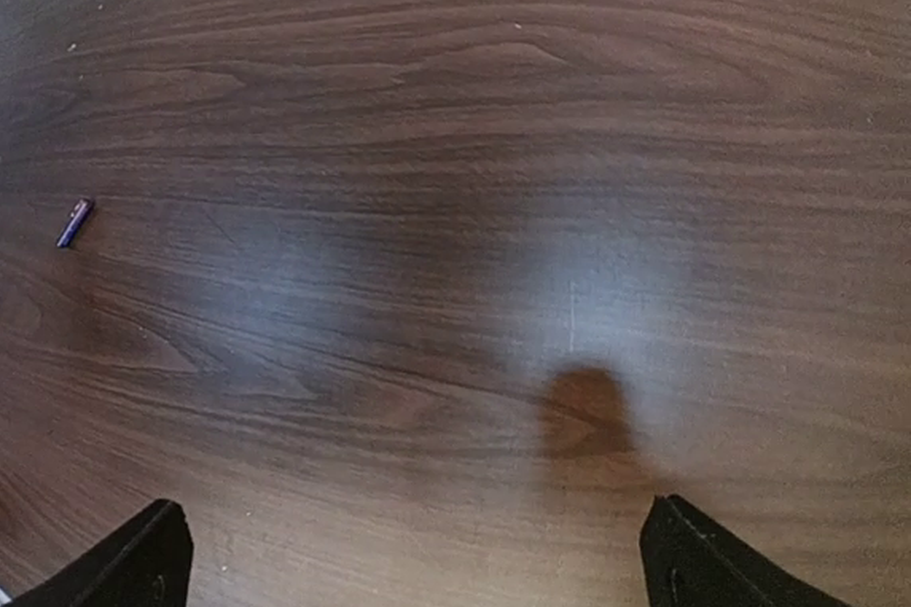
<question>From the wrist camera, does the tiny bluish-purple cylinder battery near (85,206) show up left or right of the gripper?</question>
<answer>left</answer>
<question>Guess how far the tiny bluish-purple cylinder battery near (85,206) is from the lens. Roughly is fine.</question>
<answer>36 centimetres</answer>
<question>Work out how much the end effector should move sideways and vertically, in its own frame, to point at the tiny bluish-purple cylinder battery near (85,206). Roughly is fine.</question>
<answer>25 centimetres left, then 3 centimetres down</answer>
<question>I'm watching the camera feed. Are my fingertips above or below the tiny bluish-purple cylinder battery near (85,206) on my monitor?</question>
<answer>below</answer>
